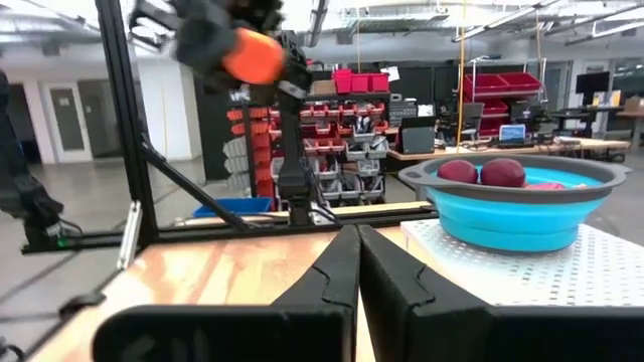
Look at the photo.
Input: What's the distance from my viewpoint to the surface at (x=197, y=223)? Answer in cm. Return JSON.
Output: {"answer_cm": 85.2}
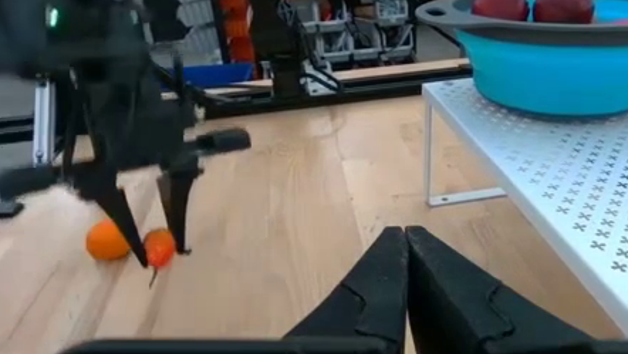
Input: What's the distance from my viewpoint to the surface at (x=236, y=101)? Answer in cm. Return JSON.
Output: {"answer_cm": 79.9}
